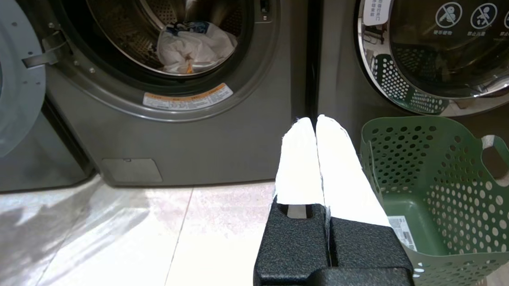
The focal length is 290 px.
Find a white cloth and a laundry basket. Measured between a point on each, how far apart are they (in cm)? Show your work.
White cloth: pixel (195, 43), depth ~ 86.6 cm
Laundry basket: pixel (462, 220), depth ~ 72.8 cm
Difference in the image plane ~ 86.4 cm
Depth difference = 86.6 - 72.8 = 13.8 cm
Straight-line distance = sqrt(difference in the image plane**2 + depth difference**2) = sqrt(86.4**2 + 13.8**2) = 87.5 cm
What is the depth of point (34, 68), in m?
0.623
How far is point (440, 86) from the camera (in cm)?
73.7
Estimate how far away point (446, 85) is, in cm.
73.7
